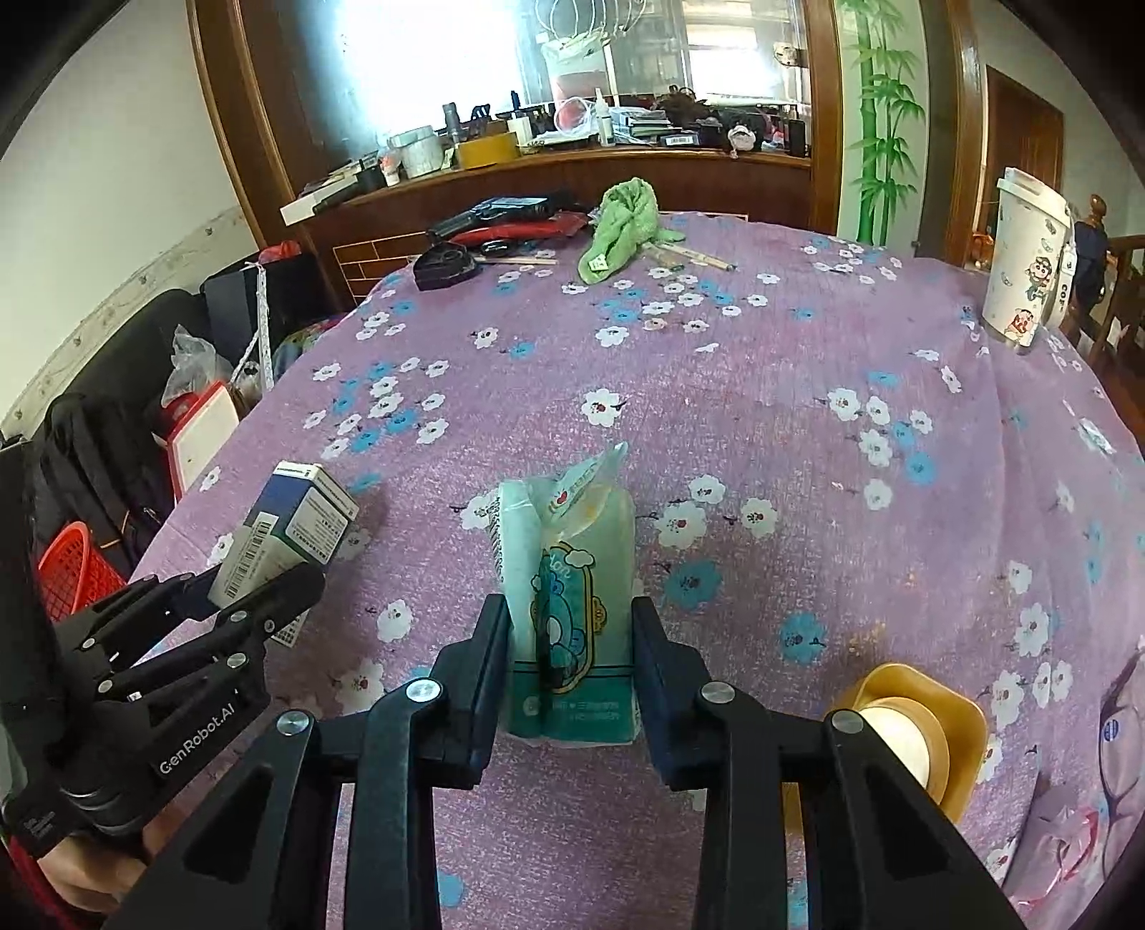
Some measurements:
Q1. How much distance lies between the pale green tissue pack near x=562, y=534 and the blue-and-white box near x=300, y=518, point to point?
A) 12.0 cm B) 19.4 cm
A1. A

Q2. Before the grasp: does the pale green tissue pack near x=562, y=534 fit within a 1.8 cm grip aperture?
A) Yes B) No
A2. B

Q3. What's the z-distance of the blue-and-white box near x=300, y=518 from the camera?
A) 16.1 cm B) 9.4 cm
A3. A

